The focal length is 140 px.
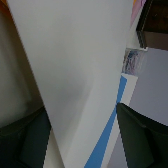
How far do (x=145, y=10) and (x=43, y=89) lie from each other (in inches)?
14.53

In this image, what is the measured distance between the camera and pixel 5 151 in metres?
0.065

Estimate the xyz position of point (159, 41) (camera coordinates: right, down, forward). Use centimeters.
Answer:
(21.4, -12.0, 39.4)

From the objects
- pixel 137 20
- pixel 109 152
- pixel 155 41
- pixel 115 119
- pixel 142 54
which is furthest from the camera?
pixel 109 152

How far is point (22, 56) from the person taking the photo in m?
0.108

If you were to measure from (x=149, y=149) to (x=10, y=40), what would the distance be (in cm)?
11.1

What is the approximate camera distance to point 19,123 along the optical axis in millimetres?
93

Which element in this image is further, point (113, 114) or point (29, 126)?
point (113, 114)

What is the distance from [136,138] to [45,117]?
3.12 inches

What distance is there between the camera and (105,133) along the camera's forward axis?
0.394 m

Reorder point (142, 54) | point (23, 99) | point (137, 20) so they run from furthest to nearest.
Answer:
point (137, 20), point (142, 54), point (23, 99)

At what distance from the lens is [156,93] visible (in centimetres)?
59.7

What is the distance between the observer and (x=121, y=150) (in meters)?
0.626

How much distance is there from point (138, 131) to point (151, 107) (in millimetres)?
567

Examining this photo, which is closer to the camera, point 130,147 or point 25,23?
point 25,23

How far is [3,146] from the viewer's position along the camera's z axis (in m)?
0.064

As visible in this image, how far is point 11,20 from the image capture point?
0.094 m

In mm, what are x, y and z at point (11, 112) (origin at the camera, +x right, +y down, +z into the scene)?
(-58, 23, 114)

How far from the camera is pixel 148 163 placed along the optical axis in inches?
3.12

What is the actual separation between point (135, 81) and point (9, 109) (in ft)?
1.904

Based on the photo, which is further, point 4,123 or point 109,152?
point 109,152

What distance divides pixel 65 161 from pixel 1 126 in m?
0.136

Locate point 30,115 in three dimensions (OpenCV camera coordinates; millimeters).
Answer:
(-42, 25, 111)
